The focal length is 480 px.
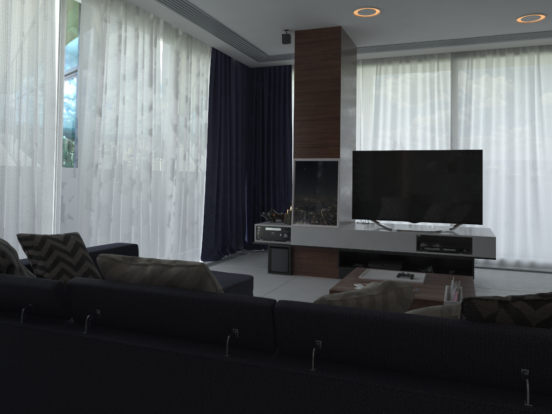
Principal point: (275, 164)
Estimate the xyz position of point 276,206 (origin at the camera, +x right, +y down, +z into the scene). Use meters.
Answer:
(0.00, 0.58, 6.58)

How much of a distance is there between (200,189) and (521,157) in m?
3.74

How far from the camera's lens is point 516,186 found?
556 cm

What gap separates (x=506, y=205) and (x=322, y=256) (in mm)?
2398

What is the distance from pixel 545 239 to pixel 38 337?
5.41 metres

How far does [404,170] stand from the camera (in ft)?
15.5

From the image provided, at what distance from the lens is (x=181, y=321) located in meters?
1.59

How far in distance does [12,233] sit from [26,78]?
1085 mm

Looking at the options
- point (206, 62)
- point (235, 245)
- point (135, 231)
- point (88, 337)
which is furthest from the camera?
point (235, 245)

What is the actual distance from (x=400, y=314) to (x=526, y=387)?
34cm

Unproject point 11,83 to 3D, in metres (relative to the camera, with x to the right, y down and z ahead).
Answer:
(-1.83, -0.56, 3.29)

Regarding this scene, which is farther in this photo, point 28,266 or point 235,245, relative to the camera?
point 235,245

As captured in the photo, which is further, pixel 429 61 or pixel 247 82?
pixel 247 82

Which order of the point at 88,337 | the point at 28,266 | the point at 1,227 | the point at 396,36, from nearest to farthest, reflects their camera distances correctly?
the point at 88,337, the point at 28,266, the point at 1,227, the point at 396,36

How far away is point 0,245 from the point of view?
199cm

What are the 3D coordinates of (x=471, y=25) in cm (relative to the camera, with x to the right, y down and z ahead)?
(196, -139, 477)

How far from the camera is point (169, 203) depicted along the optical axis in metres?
4.89

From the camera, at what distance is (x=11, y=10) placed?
3204mm

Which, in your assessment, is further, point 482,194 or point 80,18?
point 482,194

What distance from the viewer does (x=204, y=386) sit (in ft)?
4.78

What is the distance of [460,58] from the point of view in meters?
5.81

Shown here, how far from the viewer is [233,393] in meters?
1.42

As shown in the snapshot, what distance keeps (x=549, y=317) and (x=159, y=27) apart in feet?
14.4
